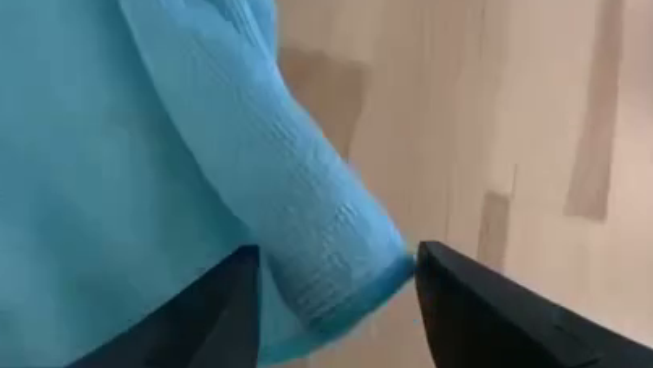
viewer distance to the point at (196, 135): 0.122 metres
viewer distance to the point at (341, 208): 0.111 metres
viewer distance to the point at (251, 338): 0.090 metres
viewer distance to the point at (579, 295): 0.167 metres
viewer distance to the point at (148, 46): 0.126 metres
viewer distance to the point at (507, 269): 0.161 metres
